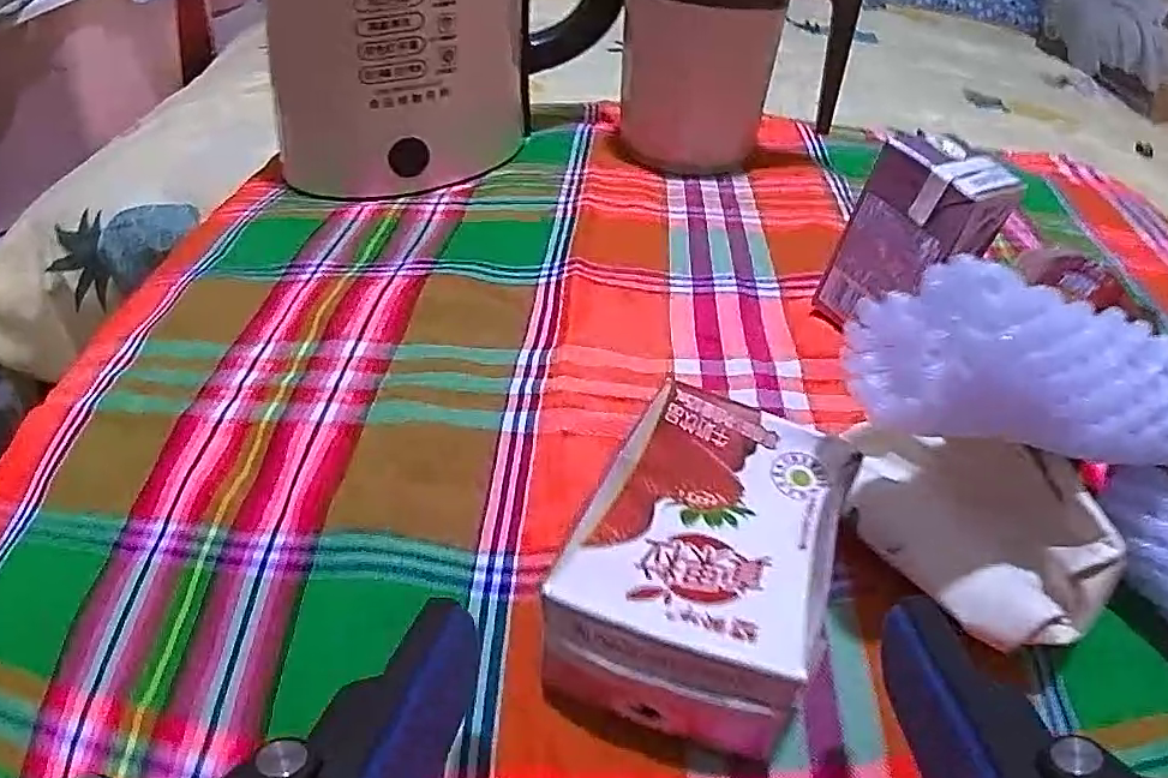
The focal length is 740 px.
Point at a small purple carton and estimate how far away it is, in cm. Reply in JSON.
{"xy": [935, 199], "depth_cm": 21.6}
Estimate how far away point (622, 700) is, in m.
0.138
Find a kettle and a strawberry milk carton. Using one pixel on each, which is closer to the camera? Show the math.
Kettle: pixel (402, 47), depth ≈ 28.8 cm
Strawberry milk carton: pixel (682, 594), depth ≈ 13.2 cm
Depths: 13.2 < 28.8
Answer: strawberry milk carton
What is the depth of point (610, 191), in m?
0.339
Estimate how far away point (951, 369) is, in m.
0.128
